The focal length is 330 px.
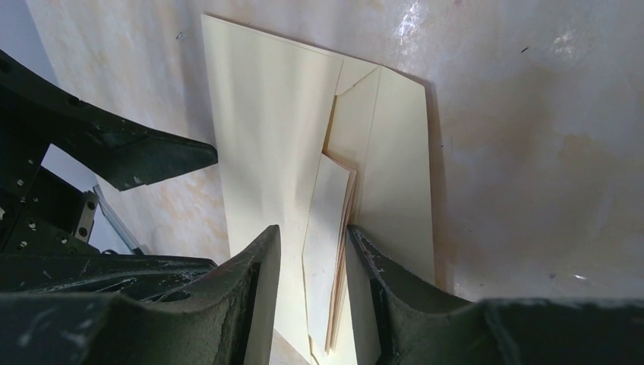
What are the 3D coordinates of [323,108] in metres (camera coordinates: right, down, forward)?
(0.001, -0.031, 0.132)

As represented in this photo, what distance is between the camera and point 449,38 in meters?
0.09

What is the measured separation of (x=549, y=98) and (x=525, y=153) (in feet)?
0.05

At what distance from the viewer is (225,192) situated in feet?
0.76

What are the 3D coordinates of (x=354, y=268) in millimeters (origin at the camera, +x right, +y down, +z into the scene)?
(11, 29, 116)

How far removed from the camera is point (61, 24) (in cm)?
36.8

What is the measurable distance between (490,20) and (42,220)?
9.32 inches

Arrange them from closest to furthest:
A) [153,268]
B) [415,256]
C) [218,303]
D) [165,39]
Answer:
[218,303]
[415,256]
[153,268]
[165,39]

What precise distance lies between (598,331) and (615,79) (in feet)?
0.21

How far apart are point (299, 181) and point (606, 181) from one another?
116 mm

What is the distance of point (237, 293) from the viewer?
0.07 meters

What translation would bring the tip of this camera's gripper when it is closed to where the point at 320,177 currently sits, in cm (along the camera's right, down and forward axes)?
(0.3, -2.4, -0.1)

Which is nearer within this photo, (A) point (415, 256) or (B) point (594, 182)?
(B) point (594, 182)

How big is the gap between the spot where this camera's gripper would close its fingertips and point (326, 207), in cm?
1.2

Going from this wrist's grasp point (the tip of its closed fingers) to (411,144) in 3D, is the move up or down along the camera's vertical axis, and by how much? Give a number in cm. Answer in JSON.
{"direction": "up", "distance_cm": 3.4}

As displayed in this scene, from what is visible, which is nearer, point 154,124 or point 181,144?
point 181,144

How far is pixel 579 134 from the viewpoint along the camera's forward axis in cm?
7.8

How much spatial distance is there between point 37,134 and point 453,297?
0.22 m

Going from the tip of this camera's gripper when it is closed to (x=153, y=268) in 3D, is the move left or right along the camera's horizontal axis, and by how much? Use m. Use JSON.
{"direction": "left", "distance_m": 0.074}

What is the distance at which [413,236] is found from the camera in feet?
0.41

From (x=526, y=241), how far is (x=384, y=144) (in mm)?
54

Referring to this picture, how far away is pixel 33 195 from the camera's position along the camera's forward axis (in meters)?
0.18

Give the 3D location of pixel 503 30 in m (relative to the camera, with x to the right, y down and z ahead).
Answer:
(0.045, -0.038, 0.080)

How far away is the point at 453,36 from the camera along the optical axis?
89mm

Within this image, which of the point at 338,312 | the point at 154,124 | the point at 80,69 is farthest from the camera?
the point at 80,69

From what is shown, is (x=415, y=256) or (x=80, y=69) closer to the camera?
(x=415, y=256)

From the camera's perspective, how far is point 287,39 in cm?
13.3
